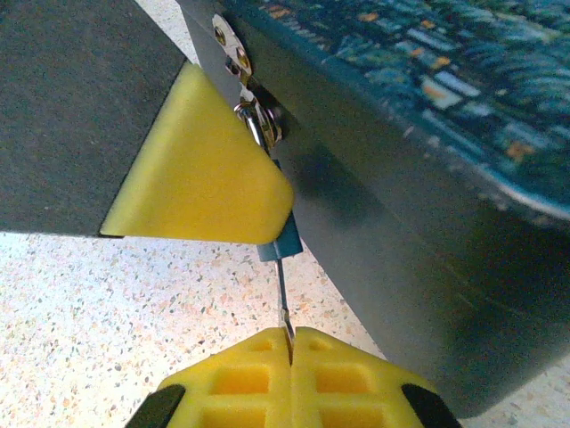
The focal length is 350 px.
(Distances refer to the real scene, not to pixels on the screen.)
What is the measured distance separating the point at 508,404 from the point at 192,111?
0.126 metres

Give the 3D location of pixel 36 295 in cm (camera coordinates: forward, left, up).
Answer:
(22.5, 16.4, -5.1)

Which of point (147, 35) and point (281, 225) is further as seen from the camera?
point (281, 225)

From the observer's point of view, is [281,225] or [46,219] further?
[281,225]

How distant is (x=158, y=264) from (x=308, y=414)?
0.160m

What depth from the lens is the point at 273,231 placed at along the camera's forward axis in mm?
86

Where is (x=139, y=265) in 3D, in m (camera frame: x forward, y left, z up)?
(0.202, 0.085, -0.028)

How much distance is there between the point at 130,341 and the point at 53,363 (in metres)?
0.053

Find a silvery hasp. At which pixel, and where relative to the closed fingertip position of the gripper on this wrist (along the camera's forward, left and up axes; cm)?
[256,120], offset (0.7, 1.0, 6.2)

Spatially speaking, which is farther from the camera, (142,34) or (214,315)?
(214,315)

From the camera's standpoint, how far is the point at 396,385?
6.3 centimetres

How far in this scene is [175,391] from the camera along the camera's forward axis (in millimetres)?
62

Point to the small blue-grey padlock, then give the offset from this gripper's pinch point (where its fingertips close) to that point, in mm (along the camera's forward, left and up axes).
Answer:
(283,241), offset (-4, 2, 29)

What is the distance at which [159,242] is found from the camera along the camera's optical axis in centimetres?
20.5

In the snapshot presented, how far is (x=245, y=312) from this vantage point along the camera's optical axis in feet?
0.527

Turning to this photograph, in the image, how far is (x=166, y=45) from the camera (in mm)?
62

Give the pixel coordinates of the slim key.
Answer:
(281, 294)

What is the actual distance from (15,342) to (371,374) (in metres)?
0.236

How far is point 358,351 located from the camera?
76 mm

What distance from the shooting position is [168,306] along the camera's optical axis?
0.588 feet
